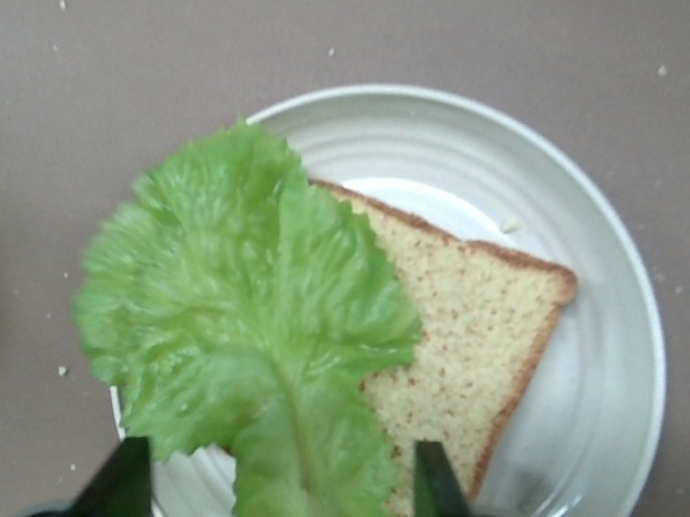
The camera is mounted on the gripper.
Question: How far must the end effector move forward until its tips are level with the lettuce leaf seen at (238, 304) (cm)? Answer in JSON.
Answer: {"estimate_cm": 4.5}

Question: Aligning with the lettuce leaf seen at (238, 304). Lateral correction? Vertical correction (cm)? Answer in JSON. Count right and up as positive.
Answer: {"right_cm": -1.9, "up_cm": 3.6}

